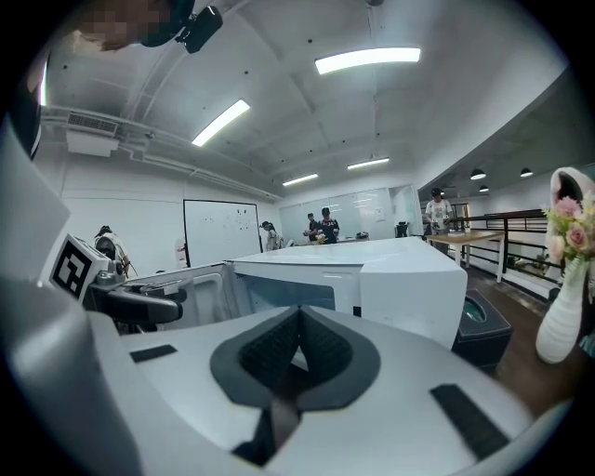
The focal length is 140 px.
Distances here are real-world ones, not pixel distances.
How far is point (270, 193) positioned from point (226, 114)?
11.670 ft

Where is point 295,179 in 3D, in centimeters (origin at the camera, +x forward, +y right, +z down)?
(459.5, -16.2, -198.3)

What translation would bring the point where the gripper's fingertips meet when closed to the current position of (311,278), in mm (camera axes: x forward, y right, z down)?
(93, 24, 6)

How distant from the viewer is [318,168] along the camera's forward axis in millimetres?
5136

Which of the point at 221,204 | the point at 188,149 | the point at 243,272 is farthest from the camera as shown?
the point at 188,149

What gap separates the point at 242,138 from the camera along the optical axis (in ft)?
10.464

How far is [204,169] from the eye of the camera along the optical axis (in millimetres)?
2647

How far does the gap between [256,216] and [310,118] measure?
9.119 feet

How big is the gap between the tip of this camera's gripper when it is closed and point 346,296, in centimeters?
9.4

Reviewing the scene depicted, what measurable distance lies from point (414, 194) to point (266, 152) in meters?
5.272

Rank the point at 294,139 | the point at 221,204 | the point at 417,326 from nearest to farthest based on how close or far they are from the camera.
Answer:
1. the point at 417,326
2. the point at 221,204
3. the point at 294,139

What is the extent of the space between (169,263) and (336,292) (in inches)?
144.71

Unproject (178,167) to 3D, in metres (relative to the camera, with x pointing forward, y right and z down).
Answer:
(2.370, -2.704, -1.568)

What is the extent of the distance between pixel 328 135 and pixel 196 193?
399.1 centimetres

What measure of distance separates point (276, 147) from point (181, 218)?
332.7 centimetres

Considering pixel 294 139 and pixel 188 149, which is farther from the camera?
pixel 294 139

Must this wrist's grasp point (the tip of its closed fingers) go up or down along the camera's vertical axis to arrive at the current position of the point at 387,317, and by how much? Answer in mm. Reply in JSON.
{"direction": "down", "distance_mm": 23}

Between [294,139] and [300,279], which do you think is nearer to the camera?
[300,279]

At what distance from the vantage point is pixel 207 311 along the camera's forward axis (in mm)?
300

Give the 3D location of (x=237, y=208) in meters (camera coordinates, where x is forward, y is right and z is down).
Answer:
(2.185, -1.031, -0.482)

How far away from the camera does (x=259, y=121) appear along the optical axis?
270.1 cm

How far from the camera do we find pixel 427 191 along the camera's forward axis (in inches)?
148.04

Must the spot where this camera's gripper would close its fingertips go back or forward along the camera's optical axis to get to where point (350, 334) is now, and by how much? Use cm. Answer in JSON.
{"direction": "back", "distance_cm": 4.0}

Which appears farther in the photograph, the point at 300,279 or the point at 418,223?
the point at 418,223

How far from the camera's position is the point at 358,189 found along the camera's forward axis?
476.1cm

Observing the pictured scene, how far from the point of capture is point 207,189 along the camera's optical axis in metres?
3.258

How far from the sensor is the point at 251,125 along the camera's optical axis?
2.796m
